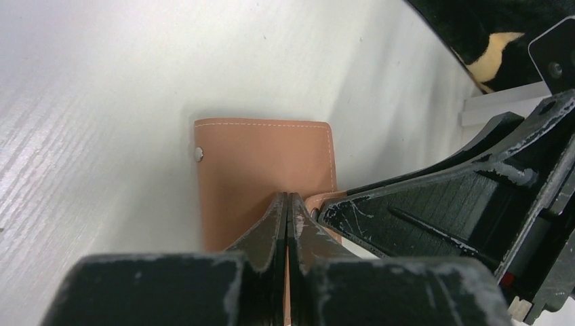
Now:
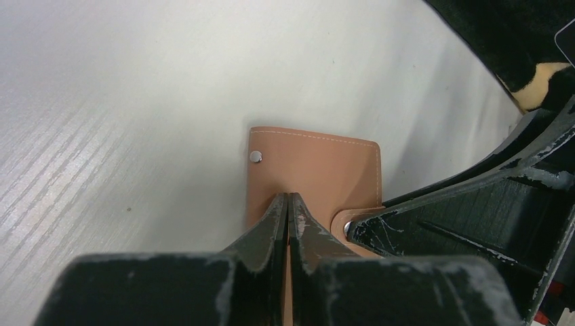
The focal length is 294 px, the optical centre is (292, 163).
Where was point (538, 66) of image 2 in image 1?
[492, 36]
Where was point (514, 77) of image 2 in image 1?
[468, 48]
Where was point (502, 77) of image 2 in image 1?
[456, 49]
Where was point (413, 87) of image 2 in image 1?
[362, 63]
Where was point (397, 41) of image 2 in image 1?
[342, 12]
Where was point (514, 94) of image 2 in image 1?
[468, 67]
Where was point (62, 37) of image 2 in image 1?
out of view
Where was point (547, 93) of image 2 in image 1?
[501, 64]
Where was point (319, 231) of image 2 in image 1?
on the gripper
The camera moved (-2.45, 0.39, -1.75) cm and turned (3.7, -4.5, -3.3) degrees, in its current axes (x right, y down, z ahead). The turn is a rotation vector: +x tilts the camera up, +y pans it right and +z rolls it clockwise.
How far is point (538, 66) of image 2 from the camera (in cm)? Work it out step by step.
Same point in image 1: (492, 36)
Lens distortion: small
Corrected for the turn = (492, 36) rotated by (-3.7, 4.5, 3.3) degrees = (529, 64)
Parallax in x = 529 - 538 = -9 px, too small to triangulate
Depth ~ 29.1 cm
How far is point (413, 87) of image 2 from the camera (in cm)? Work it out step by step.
Same point in image 1: (362, 63)
Lens distortion: small
Corrected for the turn = (362, 63) rotated by (-3.7, 4.5, 3.3) degrees = (390, 87)
Parallax in x = 390 - 413 = -23 px
Pixels from centre = 390 - 292 = 98 px
Depth = (focal length * move right - pixels from centre * move ahead) / parallax = (294 * (-2.45) - 98 * (-1.75)) / (-23) = (-720.3 - (-171.5)) / (-23) = -548.8 / (-23) = 23.9 cm
